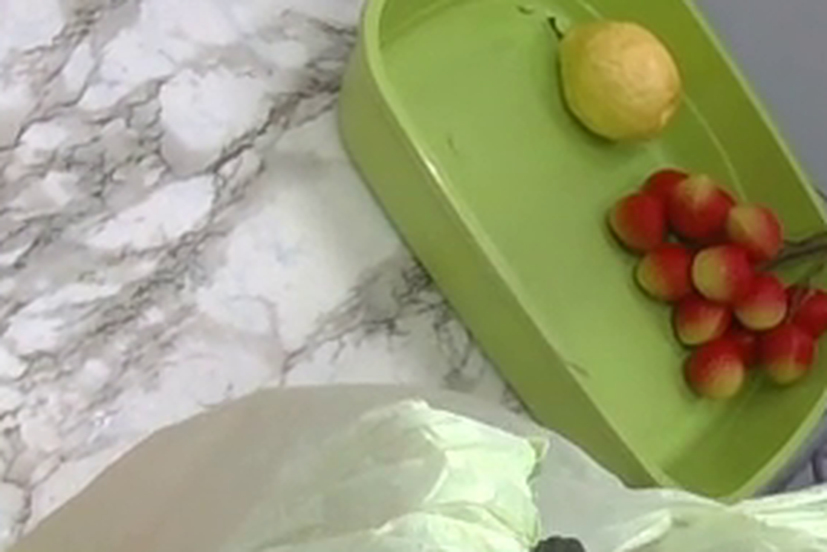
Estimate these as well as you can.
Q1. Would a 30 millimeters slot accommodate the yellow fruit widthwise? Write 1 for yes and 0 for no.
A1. 0

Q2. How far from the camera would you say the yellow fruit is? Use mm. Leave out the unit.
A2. 716

